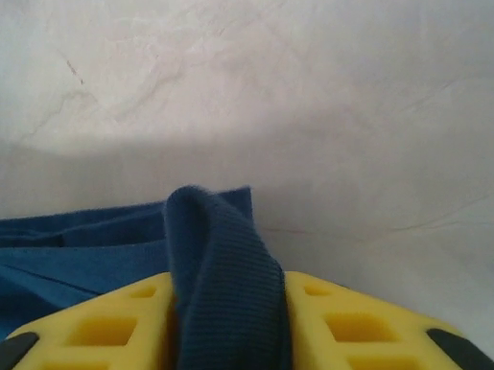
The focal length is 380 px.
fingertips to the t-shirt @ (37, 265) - 3.8 inches
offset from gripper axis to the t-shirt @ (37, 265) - 3.0 inches left; 1.4 inches down
